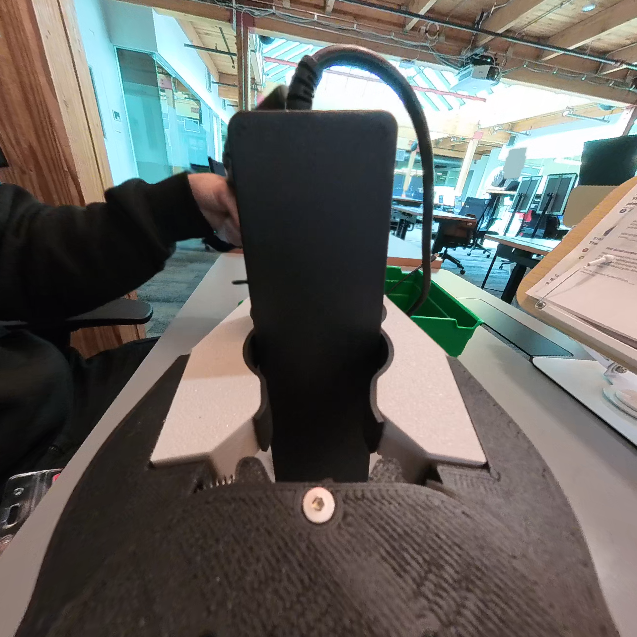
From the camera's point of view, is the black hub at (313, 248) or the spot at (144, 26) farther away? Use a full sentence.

Between the spot at (144, 26) and the black hub at (313, 248), the more distant from the lens is the spot at (144, 26).

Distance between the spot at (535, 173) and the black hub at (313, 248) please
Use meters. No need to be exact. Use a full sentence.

The spot at (535, 173) and the black hub at (313, 248) sit about 6.93 meters from each other.

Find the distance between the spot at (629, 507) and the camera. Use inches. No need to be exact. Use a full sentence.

Along the camera's viewing axis, the spot at (629, 507) is 9 inches out.

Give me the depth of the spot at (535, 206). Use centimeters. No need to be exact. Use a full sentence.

From the lens, the spot at (535, 206) is about 246 centimeters away.

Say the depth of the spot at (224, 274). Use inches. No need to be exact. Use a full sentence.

From the viewpoint of this photo, the spot at (224, 274) is 26 inches away.

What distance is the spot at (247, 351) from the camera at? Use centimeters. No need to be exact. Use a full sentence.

Measured from the camera, the spot at (247, 351) is 9 centimeters away.

